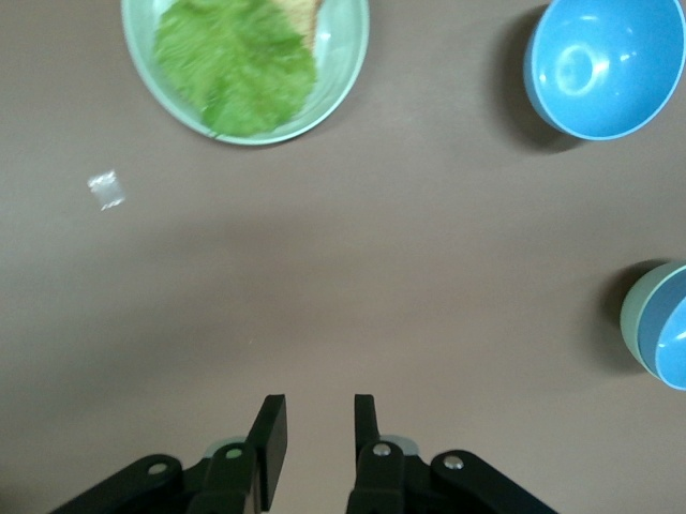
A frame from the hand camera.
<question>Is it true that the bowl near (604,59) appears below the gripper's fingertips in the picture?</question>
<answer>Nope.</answer>
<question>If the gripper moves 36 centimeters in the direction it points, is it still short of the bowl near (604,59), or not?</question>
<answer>Nope.</answer>
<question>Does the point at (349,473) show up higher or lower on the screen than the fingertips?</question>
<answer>Lower.</answer>
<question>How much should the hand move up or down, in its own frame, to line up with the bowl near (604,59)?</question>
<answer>Up: 22.9 centimeters.</answer>
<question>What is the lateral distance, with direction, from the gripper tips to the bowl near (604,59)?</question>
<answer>Right: 24.7 centimeters.</answer>
